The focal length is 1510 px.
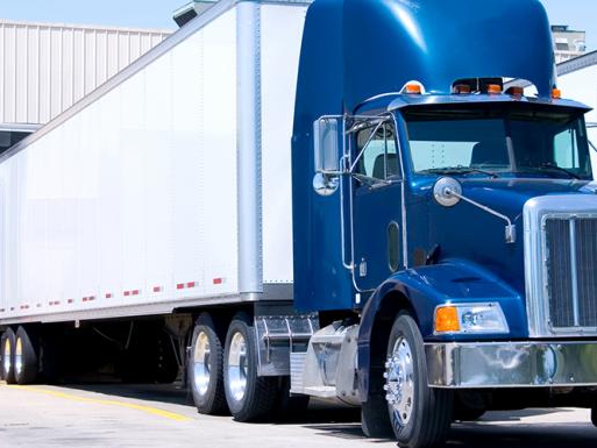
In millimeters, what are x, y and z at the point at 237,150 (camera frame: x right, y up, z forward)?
(-607, 736, 15122)

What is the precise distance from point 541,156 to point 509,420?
440cm

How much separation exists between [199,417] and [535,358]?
651 centimetres

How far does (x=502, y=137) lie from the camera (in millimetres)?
12184

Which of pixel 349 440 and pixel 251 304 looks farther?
pixel 251 304

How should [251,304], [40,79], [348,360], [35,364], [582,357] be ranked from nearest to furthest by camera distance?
[582,357], [348,360], [251,304], [35,364], [40,79]

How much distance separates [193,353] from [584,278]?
7.23m

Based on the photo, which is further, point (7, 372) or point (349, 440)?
point (7, 372)

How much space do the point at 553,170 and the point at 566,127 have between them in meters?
0.55

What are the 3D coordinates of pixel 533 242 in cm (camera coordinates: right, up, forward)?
(167, -13, 1066)

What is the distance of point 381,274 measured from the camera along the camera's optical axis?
41.5 ft

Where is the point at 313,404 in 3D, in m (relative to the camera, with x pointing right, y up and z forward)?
(0.19, -2.27, 18.97)

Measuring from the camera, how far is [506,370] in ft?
33.9

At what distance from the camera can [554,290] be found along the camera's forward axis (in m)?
10.6

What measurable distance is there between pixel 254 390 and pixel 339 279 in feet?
6.38

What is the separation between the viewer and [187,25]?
16.8 metres

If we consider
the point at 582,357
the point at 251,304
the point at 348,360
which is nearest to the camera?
the point at 582,357

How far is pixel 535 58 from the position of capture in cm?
1284

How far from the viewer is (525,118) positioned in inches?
485

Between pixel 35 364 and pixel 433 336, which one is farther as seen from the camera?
pixel 35 364

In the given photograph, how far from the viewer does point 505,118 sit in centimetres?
1223

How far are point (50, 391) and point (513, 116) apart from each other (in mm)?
13468

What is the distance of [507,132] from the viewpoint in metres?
12.2
